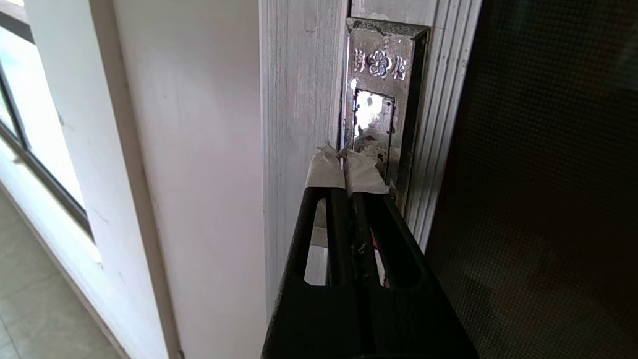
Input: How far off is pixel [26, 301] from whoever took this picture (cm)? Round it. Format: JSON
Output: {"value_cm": 182}
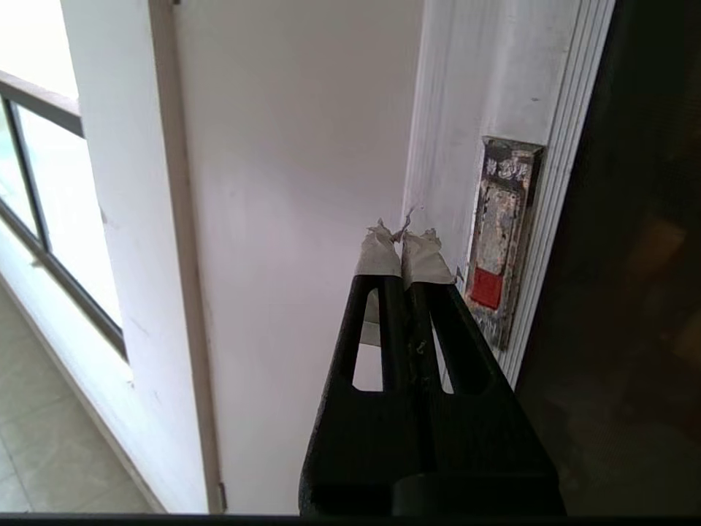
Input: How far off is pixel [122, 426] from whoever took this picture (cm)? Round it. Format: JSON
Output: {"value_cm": 160}
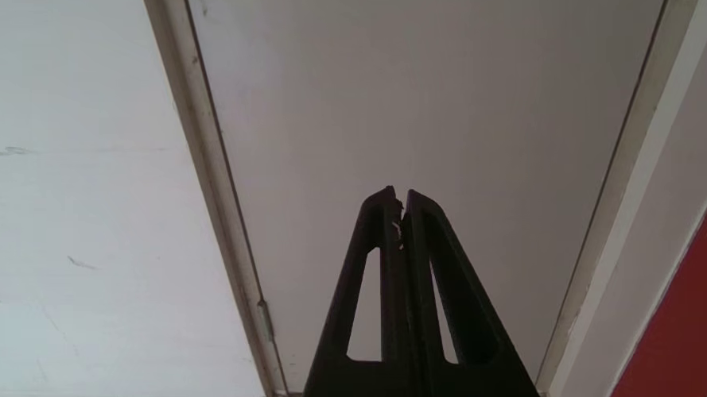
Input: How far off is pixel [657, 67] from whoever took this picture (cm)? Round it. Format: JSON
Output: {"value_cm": 59}
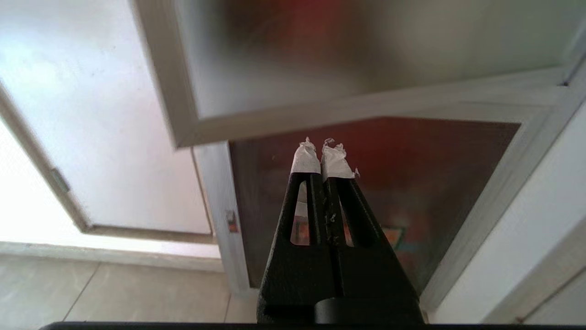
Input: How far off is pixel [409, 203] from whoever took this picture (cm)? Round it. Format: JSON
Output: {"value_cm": 69}
